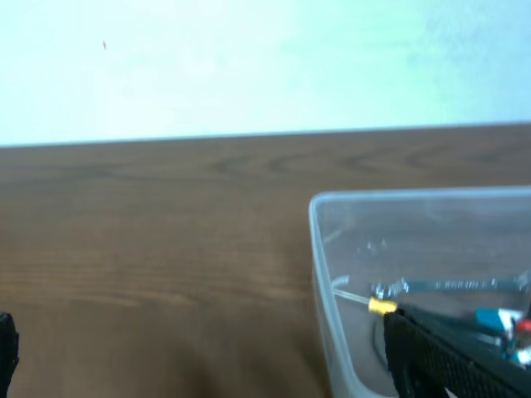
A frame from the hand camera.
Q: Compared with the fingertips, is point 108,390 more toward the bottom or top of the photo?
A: bottom
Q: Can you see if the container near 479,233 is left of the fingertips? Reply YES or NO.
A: NO
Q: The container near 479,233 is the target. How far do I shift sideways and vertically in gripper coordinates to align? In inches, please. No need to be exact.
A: 11in right; 5in down
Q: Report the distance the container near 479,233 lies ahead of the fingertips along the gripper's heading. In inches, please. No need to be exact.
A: 10in
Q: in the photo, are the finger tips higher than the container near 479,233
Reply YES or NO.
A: NO
